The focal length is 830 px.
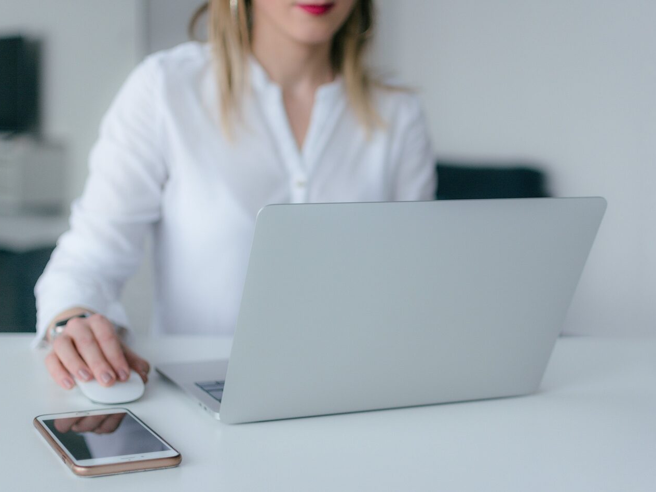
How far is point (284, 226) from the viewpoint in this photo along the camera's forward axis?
0.69 meters

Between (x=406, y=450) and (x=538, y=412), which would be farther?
(x=538, y=412)

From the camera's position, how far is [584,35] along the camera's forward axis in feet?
8.73

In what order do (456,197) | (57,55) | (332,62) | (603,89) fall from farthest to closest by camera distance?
(57,55), (456,197), (603,89), (332,62)

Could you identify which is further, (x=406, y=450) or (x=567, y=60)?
(x=567, y=60)

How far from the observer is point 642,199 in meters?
2.34

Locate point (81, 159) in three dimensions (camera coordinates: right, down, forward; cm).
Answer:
(-130, -46, 436)

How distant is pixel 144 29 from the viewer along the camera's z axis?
4145mm

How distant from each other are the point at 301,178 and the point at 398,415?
0.73 meters

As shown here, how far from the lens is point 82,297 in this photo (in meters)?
1.10

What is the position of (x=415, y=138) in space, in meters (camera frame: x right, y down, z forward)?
(0.18, -0.21, 1.65)

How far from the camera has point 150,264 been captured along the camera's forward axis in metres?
4.11

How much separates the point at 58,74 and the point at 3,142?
466 mm

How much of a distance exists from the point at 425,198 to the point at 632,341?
567mm

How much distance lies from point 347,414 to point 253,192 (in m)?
0.70

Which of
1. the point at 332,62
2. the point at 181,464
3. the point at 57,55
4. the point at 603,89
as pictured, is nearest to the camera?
the point at 181,464

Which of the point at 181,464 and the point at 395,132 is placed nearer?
the point at 181,464

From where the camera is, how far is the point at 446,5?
319 cm

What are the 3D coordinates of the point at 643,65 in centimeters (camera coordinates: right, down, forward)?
(89, -51, 233)

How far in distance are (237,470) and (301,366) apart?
0.13 metres

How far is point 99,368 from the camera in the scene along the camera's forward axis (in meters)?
0.86

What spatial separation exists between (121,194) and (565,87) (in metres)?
1.84

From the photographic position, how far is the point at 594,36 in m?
2.61
